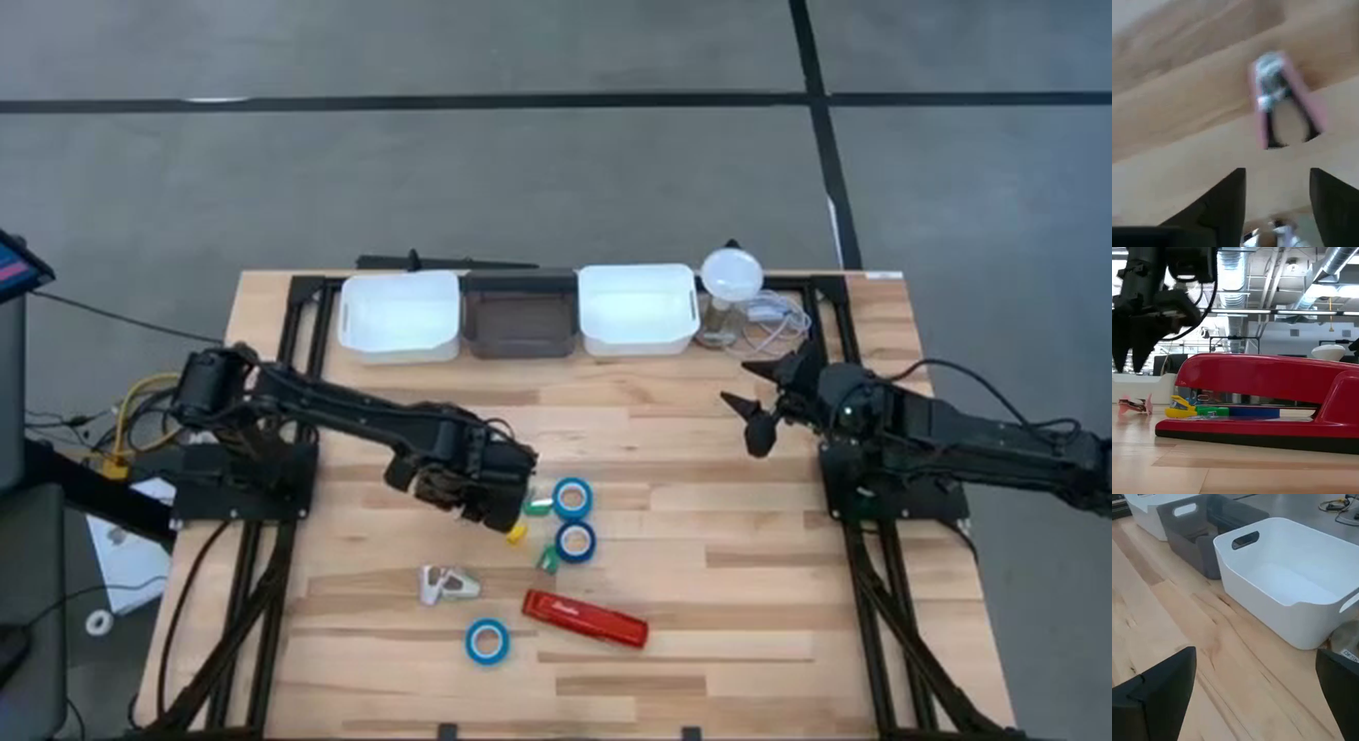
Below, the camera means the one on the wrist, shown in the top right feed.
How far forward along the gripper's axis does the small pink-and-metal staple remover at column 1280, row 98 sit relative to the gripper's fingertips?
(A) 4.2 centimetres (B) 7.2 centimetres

A

